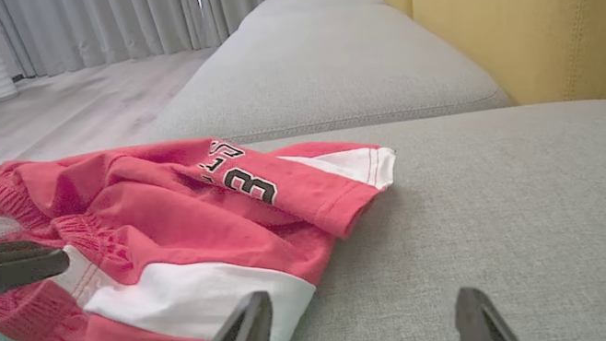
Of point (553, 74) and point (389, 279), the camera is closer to point (389, 279).
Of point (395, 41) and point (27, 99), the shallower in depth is point (395, 41).
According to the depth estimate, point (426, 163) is 35 centimetres from the camera.
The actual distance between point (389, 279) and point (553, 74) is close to 50 centimetres.
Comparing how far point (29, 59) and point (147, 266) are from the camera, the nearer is point (147, 266).
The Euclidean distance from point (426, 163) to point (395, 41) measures 60 centimetres.
